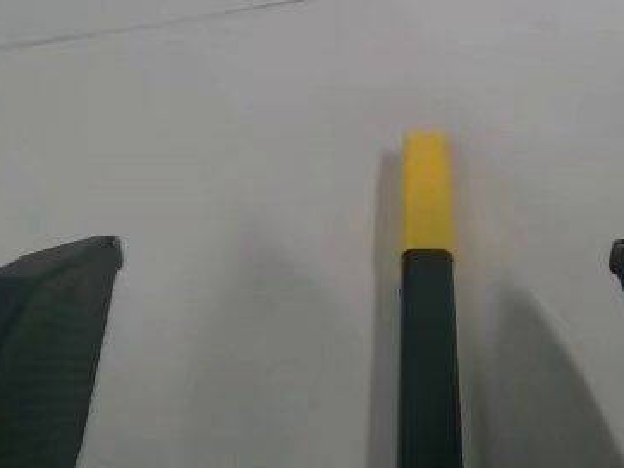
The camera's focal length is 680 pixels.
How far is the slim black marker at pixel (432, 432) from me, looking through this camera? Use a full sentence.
The camera is separated from the slim black marker at pixel (432, 432) by 104 mm.
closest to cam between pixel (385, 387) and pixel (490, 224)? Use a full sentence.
In the depth comparison of pixel (385, 387) and pixel (490, 224), the closer one is pixel (385, 387).
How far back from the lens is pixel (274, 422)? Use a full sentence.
Measured from the camera, pixel (274, 422) is 113 mm away.
